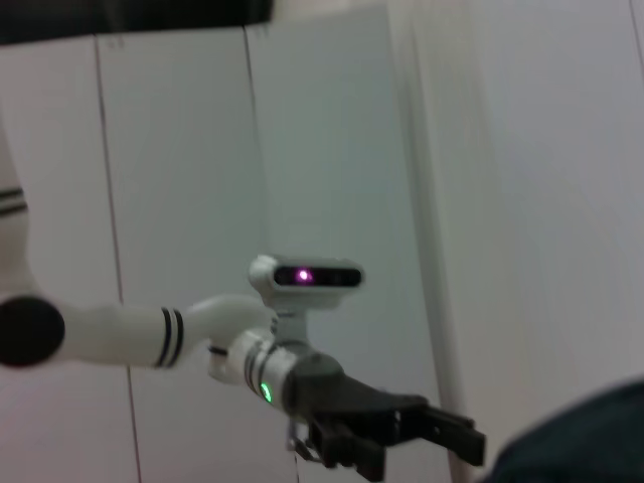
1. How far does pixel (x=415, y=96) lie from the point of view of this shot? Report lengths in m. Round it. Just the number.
1.4
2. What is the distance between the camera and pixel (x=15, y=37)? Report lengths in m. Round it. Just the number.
4.3
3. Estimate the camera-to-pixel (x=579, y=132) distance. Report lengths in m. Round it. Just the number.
0.8
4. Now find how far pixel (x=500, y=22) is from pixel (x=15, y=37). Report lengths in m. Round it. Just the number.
4.3
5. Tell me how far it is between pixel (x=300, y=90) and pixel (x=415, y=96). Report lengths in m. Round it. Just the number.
0.3
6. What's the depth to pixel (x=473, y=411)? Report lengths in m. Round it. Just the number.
1.2
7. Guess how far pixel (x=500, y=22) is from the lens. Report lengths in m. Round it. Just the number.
1.0
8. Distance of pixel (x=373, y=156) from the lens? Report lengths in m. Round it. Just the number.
1.5
